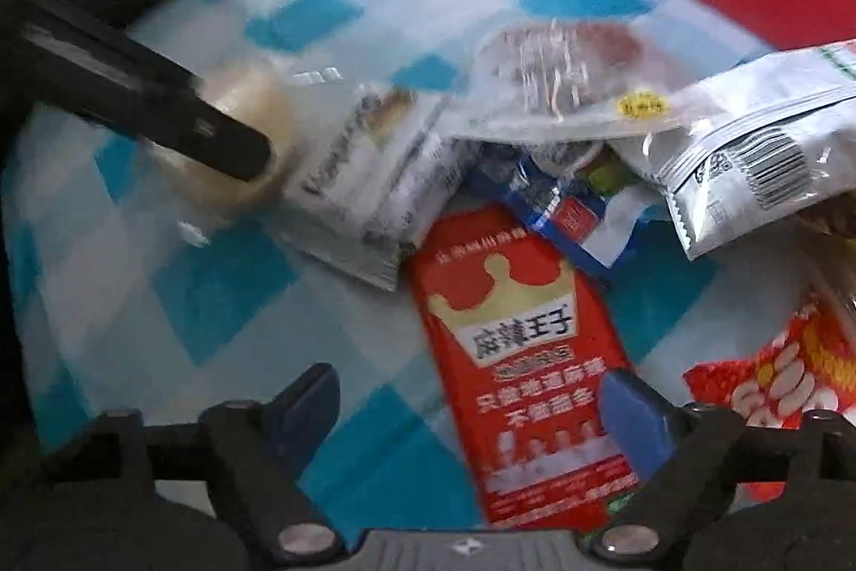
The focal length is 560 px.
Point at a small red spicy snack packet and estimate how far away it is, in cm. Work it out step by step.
Pixel: (521, 336)
Edge pixels: (447, 397), (618, 341)
Size in pixels = sqrt((618 - 447)^2 + (397 - 341)^2) = 180 px
Real size ≈ 5.8 cm
Distance = focal length * real size / size in pixels = 560 * 5.8 / 180 = 18.0 cm
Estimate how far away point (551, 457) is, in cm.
15.8
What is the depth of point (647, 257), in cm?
19.1
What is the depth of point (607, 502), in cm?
14.7
